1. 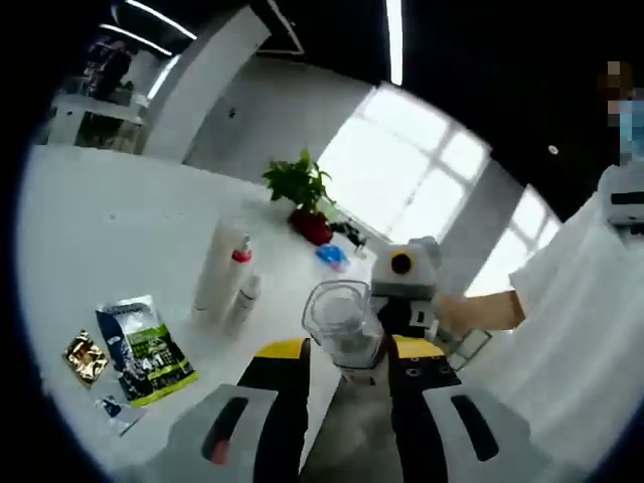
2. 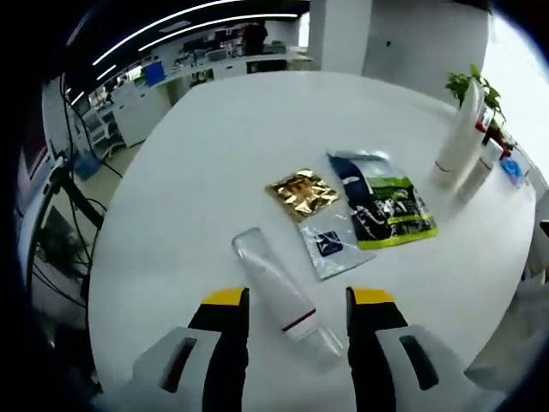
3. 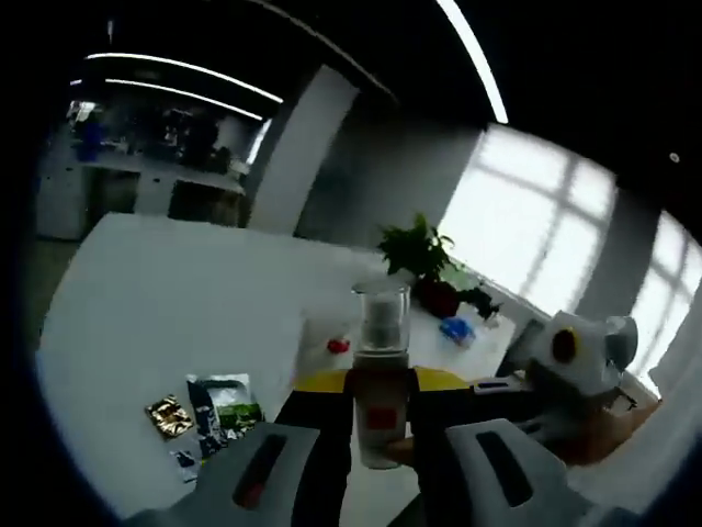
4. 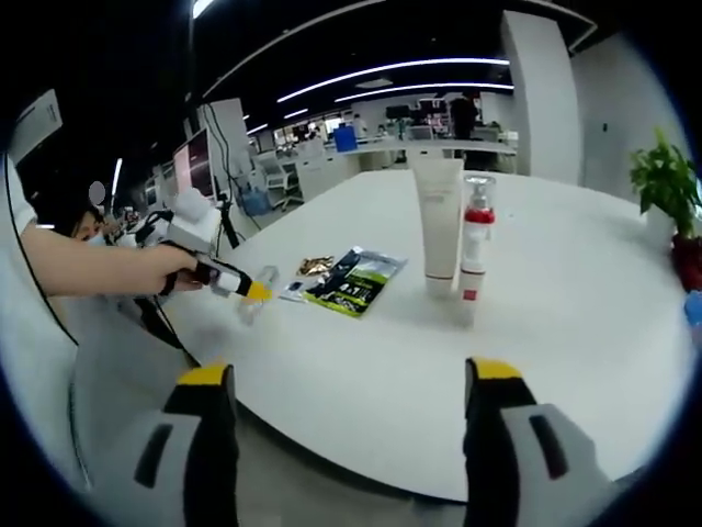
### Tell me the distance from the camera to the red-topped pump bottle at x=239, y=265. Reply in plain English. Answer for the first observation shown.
30.2 centimetres, roughly.

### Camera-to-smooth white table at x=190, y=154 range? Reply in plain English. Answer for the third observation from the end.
Somewhere near 25.7 centimetres.

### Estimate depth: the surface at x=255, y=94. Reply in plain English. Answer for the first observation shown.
I'd say 233.9 centimetres.

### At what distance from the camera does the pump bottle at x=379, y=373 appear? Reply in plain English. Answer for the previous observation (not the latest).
The camera is 10.3 centimetres from the pump bottle at x=379, y=373.

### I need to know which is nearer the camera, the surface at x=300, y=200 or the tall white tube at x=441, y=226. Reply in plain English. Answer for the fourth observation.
That would be the tall white tube at x=441, y=226.

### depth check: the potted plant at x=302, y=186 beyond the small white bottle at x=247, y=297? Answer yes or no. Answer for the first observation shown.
Yes.

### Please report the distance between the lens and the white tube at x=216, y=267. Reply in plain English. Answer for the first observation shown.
It's about 25.6 centimetres away.

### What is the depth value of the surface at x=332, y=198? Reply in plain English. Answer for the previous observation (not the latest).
333.1 centimetres from the camera.

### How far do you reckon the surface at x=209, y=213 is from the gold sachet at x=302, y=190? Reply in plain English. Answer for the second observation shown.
Just about 10.8 centimetres.

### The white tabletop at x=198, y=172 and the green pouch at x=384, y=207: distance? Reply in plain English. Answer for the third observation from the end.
roughly 24.8 centimetres

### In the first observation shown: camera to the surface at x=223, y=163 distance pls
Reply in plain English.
That's 254.7 centimetres.

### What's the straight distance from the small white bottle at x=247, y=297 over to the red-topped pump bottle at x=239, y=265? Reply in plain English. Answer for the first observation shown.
Just about 5.1 centimetres.

